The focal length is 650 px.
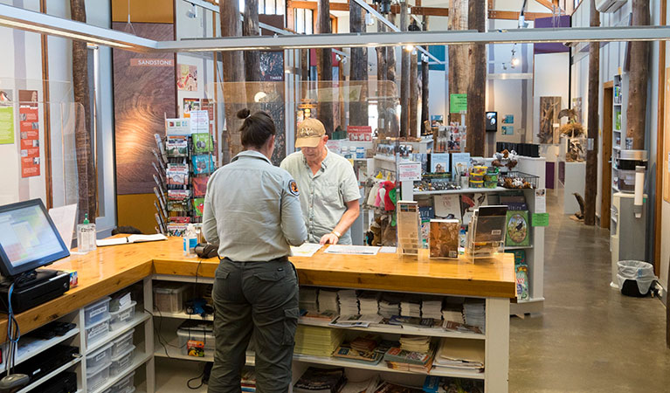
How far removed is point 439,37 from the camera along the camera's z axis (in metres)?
3.98

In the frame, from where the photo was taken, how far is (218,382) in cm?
347

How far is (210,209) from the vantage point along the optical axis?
3549mm

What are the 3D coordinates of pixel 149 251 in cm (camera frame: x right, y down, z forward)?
(-121, 36, 428)

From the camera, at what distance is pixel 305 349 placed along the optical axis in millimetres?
3844

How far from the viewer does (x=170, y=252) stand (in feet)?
13.8

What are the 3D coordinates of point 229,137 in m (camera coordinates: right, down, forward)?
(-1.10, -0.61, 6.82)

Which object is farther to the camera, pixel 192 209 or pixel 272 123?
pixel 192 209

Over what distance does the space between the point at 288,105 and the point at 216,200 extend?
10.6 feet

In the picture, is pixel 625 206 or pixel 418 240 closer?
pixel 418 240

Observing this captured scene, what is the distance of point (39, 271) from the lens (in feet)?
10.8

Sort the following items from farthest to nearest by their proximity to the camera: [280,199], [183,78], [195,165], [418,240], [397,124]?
[183,78], [195,165], [397,124], [418,240], [280,199]

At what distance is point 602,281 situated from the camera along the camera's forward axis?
26.0 ft

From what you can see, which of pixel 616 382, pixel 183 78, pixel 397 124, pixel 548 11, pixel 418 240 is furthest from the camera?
pixel 548 11

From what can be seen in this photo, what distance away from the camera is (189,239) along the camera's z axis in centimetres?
409

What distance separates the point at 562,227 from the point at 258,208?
32.5ft

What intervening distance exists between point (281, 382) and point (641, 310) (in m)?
4.75

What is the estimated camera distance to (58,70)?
8094mm

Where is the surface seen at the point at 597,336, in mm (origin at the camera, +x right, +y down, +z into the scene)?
(2351, 1258, 5875)

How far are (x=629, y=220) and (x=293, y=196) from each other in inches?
222

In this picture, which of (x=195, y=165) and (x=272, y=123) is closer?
(x=272, y=123)

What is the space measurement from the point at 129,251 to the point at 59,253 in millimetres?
859

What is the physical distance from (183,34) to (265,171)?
24.0 feet
